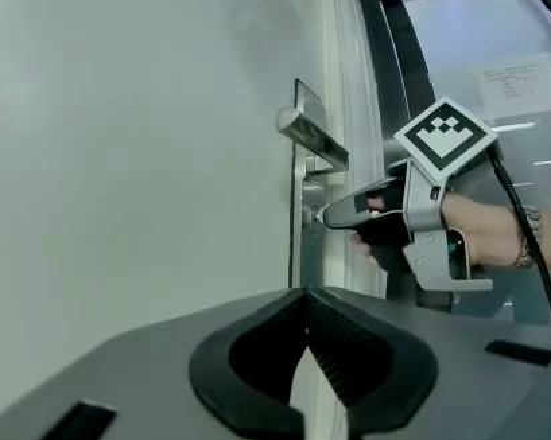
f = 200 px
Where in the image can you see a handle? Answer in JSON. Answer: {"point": [310, 137]}
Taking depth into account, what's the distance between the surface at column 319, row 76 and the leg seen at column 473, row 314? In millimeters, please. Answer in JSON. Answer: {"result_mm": null}
